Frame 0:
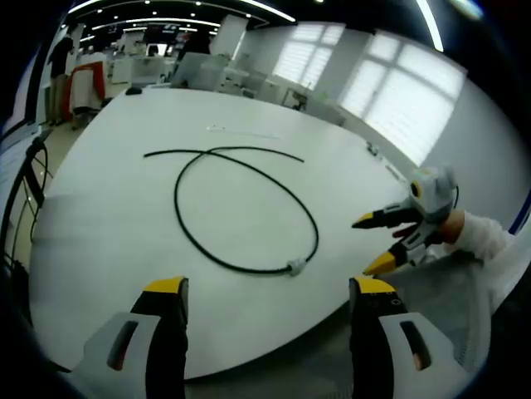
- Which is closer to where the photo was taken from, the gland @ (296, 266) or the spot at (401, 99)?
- the gland @ (296, 266)
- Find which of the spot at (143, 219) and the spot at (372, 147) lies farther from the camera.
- the spot at (372, 147)
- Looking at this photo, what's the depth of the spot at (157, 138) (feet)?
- roughly 1.3 feet
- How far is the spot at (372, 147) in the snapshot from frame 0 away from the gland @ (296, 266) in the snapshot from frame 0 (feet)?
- roughly 5.2 feet
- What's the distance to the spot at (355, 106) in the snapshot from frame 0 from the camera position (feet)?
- roughly 7.0 feet
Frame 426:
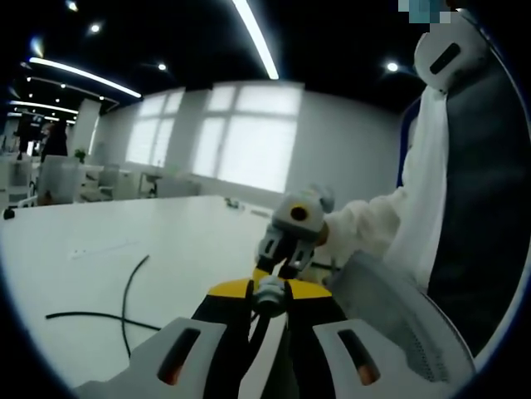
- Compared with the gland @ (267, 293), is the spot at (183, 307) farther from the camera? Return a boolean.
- true
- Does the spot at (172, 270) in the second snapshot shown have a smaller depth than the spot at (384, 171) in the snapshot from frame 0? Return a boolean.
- true
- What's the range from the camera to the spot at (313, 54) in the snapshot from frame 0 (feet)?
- roughly 7.9 feet
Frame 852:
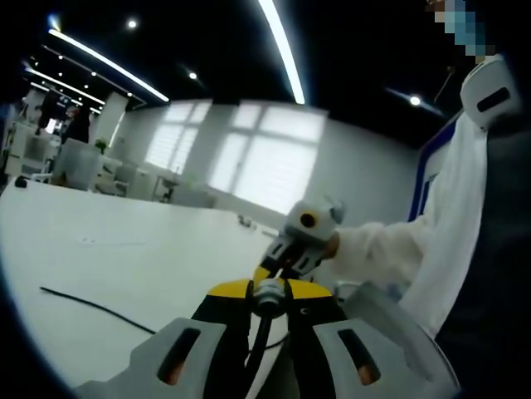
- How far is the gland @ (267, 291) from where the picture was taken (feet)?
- roughly 0.3 feet
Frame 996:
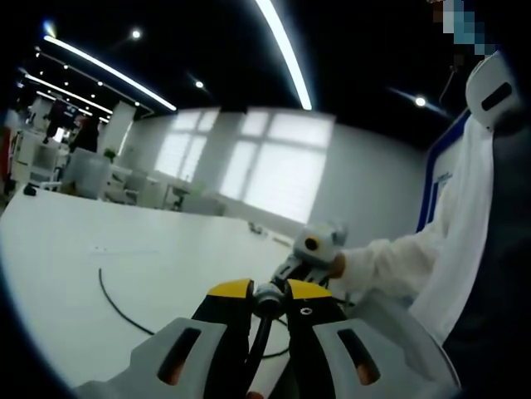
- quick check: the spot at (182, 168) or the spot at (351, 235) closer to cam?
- the spot at (351, 235)
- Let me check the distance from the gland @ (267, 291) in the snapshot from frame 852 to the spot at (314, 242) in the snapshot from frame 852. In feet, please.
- roughly 0.6 feet
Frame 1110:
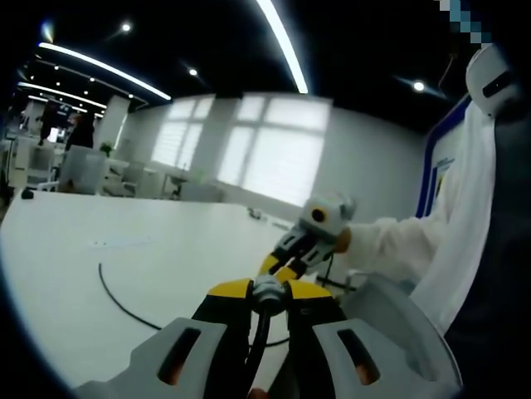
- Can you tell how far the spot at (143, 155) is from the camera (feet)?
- roughly 11.8 feet
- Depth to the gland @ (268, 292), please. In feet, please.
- roughly 0.3 feet
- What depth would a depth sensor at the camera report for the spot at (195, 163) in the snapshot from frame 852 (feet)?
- roughly 9.6 feet
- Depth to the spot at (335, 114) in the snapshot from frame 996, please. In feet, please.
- roughly 7.8 feet
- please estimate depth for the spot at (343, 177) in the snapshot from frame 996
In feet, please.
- roughly 7.4 feet
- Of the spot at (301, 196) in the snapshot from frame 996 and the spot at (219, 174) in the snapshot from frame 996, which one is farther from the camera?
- the spot at (219, 174) in the snapshot from frame 996
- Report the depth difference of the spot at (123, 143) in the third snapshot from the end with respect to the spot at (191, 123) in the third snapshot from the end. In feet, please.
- roughly 2.2 feet
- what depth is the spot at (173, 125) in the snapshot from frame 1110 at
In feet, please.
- roughly 10.7 feet
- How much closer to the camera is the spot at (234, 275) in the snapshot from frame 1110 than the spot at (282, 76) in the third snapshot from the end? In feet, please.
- 5.4 feet
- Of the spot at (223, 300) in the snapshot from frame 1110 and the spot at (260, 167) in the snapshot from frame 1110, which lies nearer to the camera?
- the spot at (223, 300) in the snapshot from frame 1110
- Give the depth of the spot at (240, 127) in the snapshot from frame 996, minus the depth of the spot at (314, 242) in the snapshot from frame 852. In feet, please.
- 8.6 feet
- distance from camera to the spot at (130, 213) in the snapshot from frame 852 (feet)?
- roughly 2.4 feet
